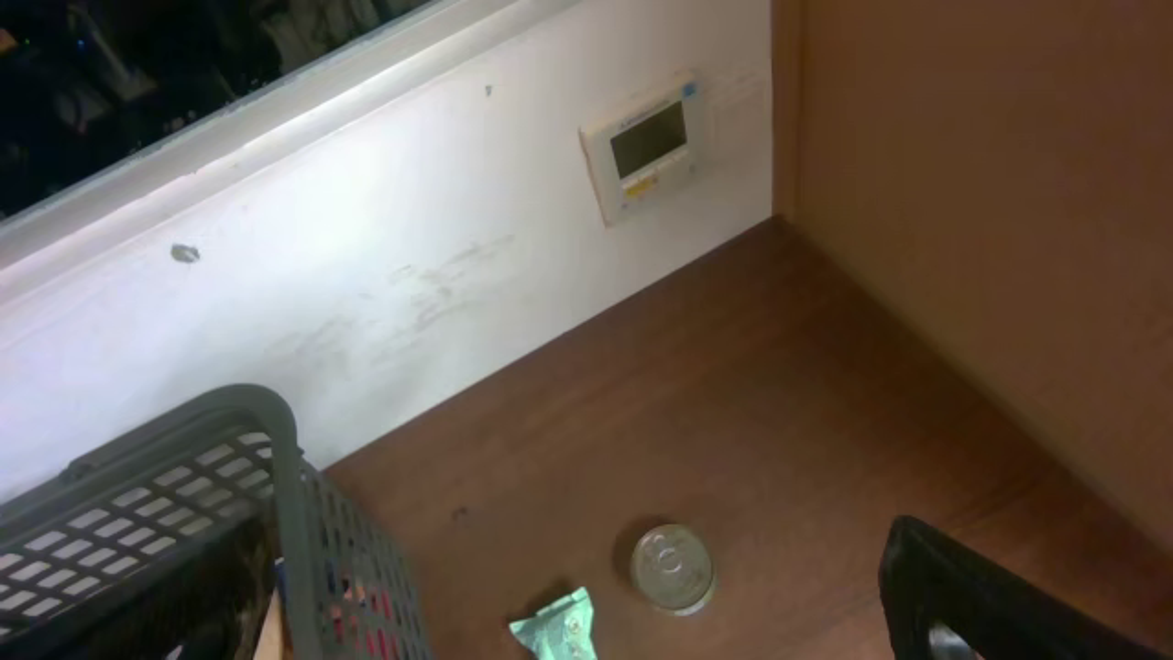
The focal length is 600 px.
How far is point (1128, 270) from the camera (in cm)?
39.1
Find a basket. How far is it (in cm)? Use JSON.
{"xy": [206, 470], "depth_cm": 47.7}
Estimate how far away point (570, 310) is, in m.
0.725
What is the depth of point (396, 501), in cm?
67.2
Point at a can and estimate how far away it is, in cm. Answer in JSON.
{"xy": [673, 578], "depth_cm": 52.9}
